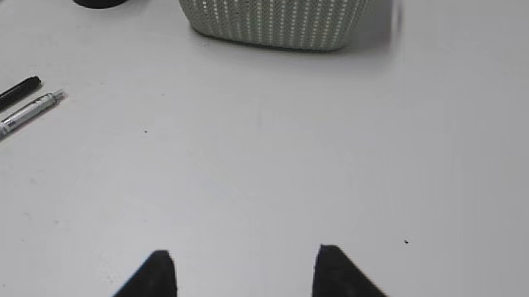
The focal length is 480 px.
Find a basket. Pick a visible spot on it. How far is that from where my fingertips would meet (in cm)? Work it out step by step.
Where the fingertips would meet: pixel (246, 286), depth ≈ 12.1 cm
Basket: pixel (279, 9), depth ≈ 44.0 cm
Forward = object depth - fingertip depth = 44.0 - 12.1 = 31.9 cm
Right of the fingertips ≈ 2.6 cm
Down from the fingertips ≈ -18.7 cm
Total distance = √(forward² + right² + down²) = √(31.9² + 2.6² + (-18.7)²) = 37.1 cm
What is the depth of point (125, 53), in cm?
48.7
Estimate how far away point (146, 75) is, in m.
0.468
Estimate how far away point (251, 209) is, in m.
0.380
